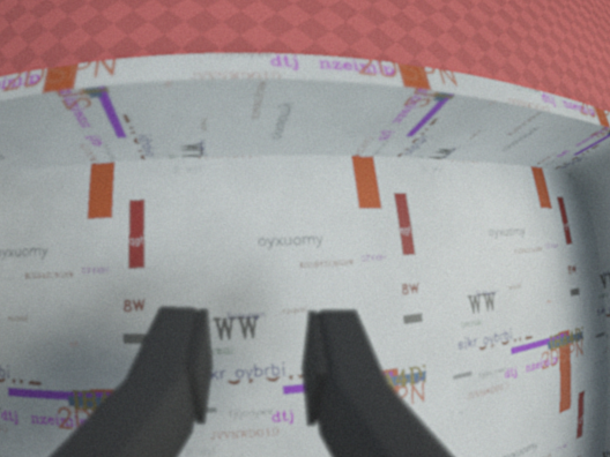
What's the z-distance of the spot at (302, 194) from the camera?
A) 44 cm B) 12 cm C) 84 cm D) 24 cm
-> B) 12 cm
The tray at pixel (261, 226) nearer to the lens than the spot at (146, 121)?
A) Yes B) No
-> B) No
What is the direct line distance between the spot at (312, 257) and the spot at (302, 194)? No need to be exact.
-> 2 cm
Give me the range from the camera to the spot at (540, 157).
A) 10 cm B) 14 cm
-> B) 14 cm
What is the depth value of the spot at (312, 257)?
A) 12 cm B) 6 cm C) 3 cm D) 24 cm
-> A) 12 cm
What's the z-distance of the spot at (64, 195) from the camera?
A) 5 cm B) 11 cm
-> B) 11 cm
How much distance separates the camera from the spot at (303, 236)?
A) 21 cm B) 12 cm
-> B) 12 cm
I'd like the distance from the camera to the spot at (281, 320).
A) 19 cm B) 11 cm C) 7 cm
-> B) 11 cm
